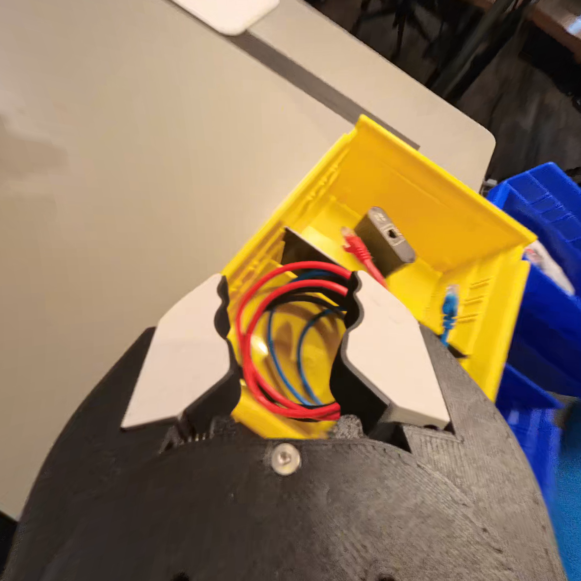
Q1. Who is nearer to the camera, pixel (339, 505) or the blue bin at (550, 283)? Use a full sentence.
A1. In this photo, of pixel (339, 505) and the blue bin at (550, 283), the one closer to the camera is pixel (339, 505).

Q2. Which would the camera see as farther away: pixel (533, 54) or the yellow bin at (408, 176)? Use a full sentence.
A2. Between the yellow bin at (408, 176) and pixel (533, 54), the one that lies farther from the camera is pixel (533, 54).

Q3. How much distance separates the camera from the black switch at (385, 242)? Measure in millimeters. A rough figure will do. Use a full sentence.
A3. In this image, the depth of the black switch at (385, 242) is roughly 271 millimetres.

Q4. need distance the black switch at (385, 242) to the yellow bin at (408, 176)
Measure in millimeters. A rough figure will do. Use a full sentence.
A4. A straight line from the black switch at (385, 242) to the yellow bin at (408, 176) would be 72 millimetres long.

